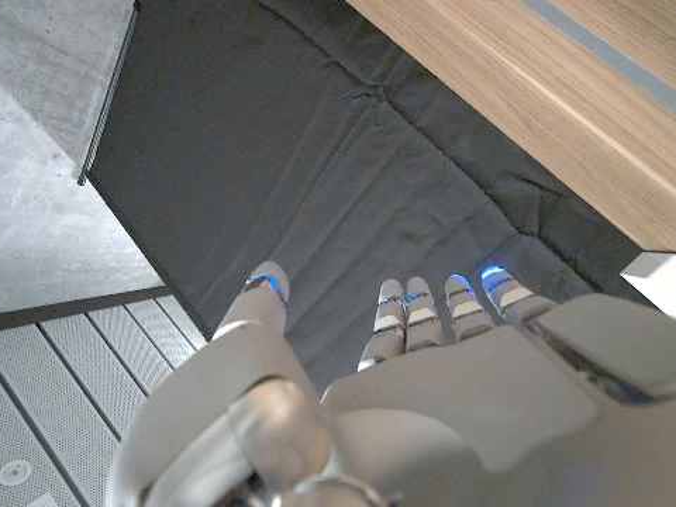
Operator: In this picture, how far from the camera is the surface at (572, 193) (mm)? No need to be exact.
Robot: 583 mm
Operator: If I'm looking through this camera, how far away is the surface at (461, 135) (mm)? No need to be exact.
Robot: 632 mm
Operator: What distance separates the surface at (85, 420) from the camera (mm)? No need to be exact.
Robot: 1125 mm
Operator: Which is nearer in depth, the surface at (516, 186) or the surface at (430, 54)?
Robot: The surface at (430, 54)
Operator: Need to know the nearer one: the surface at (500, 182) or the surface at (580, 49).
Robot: The surface at (580, 49)
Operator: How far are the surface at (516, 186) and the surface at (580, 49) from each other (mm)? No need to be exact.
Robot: 366 mm
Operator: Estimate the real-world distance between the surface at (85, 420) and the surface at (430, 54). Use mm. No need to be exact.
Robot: 1505 mm
